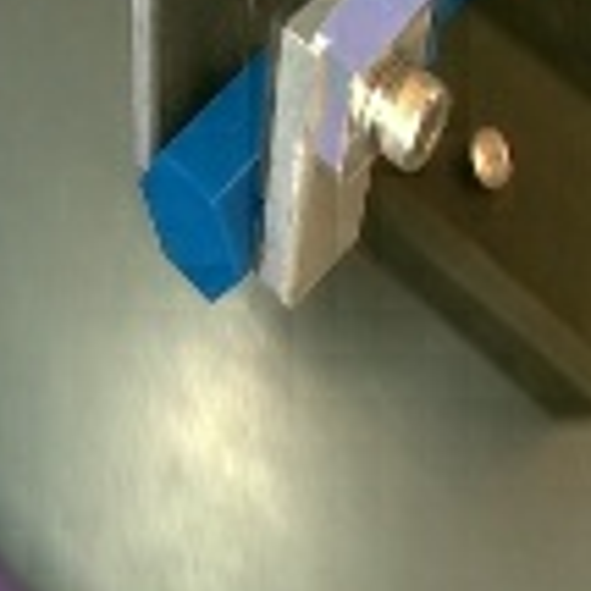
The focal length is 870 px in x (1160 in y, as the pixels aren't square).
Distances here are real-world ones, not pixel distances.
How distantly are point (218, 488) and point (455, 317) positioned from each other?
0.07 metres

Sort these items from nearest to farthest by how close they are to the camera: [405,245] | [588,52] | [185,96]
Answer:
[185,96] < [405,245] < [588,52]

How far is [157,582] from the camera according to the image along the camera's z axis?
244 millimetres

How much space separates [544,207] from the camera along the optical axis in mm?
243

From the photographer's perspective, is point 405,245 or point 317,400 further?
point 317,400

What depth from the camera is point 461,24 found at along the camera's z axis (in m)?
0.25

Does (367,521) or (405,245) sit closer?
(405,245)

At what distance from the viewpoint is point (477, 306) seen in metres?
0.20

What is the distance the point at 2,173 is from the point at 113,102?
3.8 cm

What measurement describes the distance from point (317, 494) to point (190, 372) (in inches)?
1.76

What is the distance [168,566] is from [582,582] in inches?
4.44

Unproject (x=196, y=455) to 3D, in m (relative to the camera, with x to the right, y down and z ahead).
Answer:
(-0.029, 0.035, 0.247)

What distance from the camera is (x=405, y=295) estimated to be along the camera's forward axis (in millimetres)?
249

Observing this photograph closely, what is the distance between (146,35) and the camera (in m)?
0.14

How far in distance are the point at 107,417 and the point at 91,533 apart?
0.085ft

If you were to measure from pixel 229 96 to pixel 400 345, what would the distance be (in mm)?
112

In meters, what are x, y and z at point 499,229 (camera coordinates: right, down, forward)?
(0.054, -0.013, 0.243)

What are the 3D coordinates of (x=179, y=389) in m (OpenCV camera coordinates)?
(-0.034, 0.021, 0.249)

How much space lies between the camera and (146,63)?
0.463 ft

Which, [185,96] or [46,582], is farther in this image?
[46,582]

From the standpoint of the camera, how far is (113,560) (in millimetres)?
245

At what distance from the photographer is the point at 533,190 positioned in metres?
0.24

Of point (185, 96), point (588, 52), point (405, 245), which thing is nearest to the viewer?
point (185, 96)
